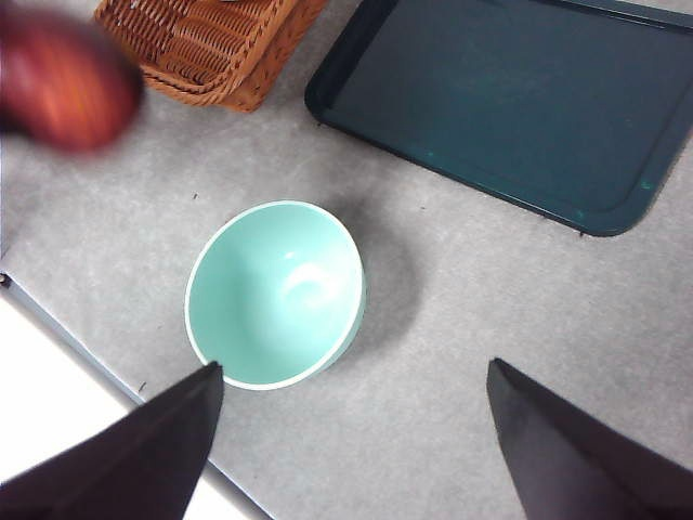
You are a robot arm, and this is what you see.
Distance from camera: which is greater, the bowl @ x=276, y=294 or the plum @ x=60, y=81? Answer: The bowl
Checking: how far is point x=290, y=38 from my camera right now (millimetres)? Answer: 409 mm
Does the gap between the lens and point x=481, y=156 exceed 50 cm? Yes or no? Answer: No
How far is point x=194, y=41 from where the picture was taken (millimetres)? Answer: 460 mm
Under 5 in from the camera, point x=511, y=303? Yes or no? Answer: No
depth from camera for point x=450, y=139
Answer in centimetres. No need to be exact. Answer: 35 cm
